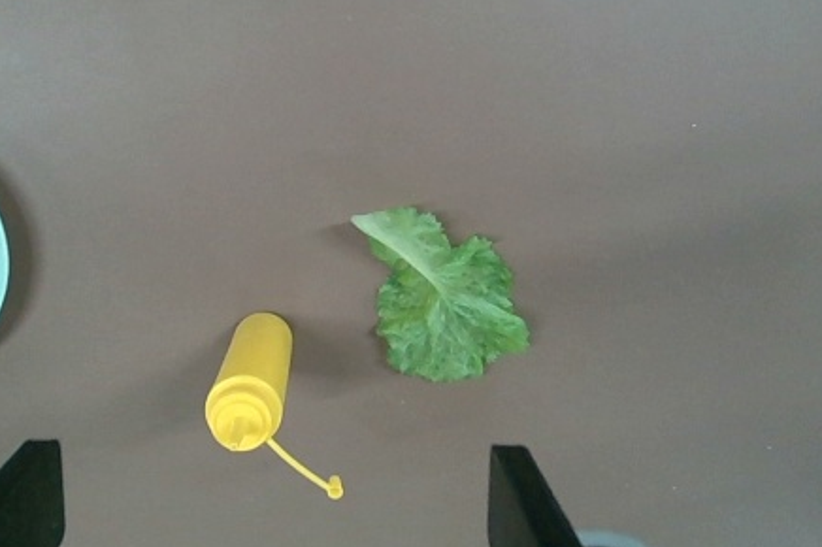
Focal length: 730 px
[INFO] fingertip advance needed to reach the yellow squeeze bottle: 0.266 metres.
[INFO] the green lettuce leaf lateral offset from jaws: Right: 0.103 metres.
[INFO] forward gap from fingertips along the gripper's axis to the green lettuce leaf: 0.393 metres.
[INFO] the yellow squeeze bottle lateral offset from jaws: Left: 0.039 metres.
